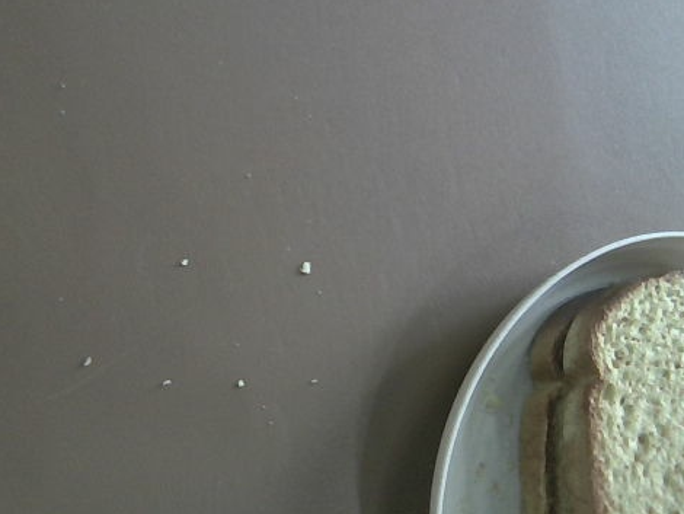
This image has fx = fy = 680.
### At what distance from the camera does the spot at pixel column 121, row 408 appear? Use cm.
About 21.3 cm.

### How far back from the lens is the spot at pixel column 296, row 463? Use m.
About 0.231 m.

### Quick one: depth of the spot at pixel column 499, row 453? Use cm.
About 25.1 cm.

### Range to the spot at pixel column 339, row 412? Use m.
About 0.236 m.

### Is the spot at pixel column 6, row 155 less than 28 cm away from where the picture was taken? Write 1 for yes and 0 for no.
1

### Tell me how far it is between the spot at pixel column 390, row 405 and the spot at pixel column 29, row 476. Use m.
About 0.118 m.

